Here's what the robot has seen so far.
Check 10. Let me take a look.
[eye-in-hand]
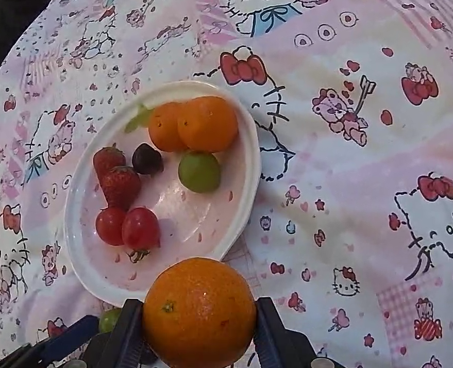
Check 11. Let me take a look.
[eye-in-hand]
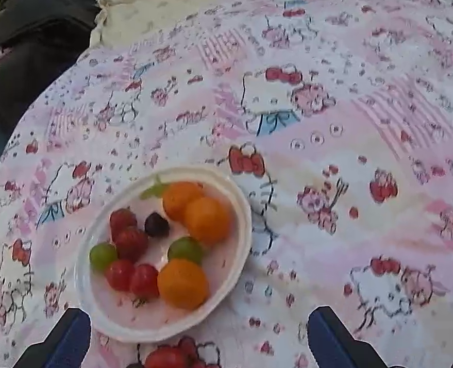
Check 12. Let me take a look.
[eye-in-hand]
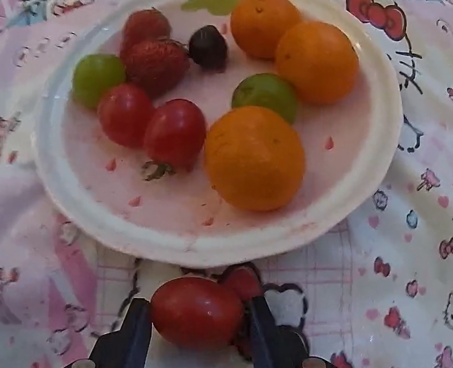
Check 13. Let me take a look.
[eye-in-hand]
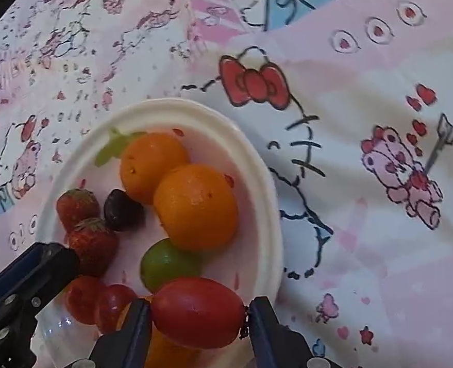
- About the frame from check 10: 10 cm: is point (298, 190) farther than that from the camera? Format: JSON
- {"result": true}
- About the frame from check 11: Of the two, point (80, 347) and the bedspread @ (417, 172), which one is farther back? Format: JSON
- {"result": "bedspread @ (417, 172)"}
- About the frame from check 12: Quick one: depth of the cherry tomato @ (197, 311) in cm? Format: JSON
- {"result_cm": 10.7}
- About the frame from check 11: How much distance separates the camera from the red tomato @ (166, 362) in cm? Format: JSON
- {"result_cm": 22.1}
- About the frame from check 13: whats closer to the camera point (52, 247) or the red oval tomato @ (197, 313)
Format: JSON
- {"result": "red oval tomato @ (197, 313)"}
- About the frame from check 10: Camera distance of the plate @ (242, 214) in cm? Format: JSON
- {"result_cm": 20.0}
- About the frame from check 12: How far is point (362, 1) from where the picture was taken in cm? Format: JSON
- {"result_cm": 17.7}
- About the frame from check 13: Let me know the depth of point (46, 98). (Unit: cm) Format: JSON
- {"result_cm": 30.4}
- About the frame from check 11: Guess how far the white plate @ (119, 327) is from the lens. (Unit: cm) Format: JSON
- {"result_cm": 25.5}
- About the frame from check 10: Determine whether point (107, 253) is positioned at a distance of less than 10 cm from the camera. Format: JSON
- {"result": false}
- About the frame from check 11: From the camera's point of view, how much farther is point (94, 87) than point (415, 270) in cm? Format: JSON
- {"result_cm": 45.2}
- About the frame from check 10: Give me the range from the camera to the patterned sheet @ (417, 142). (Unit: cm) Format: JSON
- {"result_cm": 17.4}
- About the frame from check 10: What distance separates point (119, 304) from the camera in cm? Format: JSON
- {"result_cm": 21.1}
